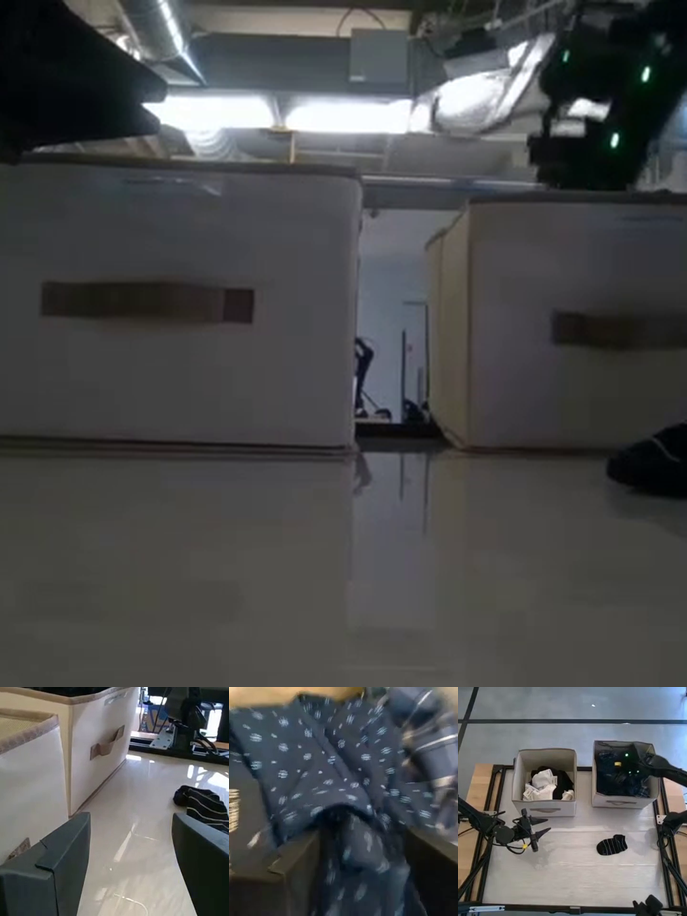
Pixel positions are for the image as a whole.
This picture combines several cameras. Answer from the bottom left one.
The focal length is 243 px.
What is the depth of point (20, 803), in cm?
20.8
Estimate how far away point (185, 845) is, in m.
0.089
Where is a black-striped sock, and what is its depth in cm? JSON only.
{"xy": [206, 805], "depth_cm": 43.3}
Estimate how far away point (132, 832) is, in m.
0.403
